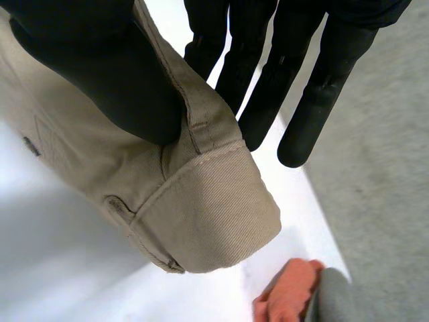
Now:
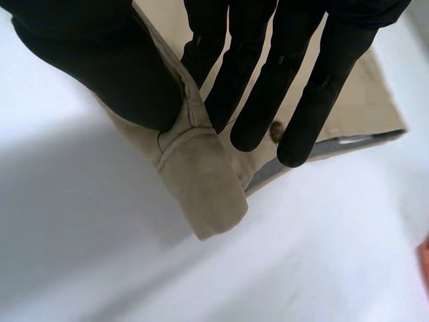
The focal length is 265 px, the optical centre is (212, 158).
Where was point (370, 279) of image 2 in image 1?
out of view
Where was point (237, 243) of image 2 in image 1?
[72, 312]
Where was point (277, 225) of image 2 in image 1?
[117, 291]
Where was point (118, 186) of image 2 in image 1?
out of view
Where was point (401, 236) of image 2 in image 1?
[240, 292]
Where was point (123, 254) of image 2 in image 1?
out of view
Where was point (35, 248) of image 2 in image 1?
out of view
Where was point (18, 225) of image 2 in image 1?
out of view
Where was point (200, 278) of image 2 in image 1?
out of view
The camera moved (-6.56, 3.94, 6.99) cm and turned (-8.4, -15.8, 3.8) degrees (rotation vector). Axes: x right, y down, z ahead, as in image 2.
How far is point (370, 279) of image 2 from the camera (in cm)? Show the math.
Same point in image 1: out of view, so can't triangulate
Estimated depth: about 26.3 cm
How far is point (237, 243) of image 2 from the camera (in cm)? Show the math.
Same point in image 1: (72, 312)
Lens distortion: small
With the camera's turn undone = (72, 312) rotated by (8.4, 15.8, -3.8) degrees = (169, 258)
Disparity in x = 169 - 237 = -68 px
Pixels from centre = 169 - 212 = -43 px
Depth = (focal length * move right - pixels from centre * move ahead) / disparity = (265 * (-6.56) - (-43) * 6.99) / (-68) = (-1738.4 - (-300.57)) / (-68) = -1437.83 / (-68) = 21.1 cm
